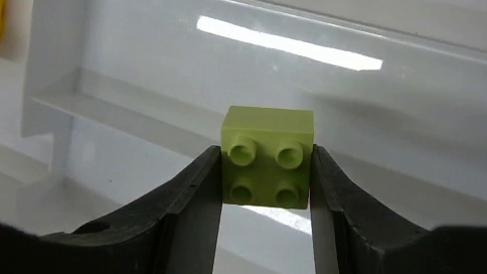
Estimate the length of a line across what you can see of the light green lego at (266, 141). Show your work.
Real size ≈ 3.6 cm
Edges: (262, 206), (269, 107)
Size in the image = √((269 − 262)² + (206 − 107)²) = 99 px
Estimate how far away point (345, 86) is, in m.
0.194
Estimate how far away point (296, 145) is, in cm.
13.0
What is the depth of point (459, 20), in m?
0.173
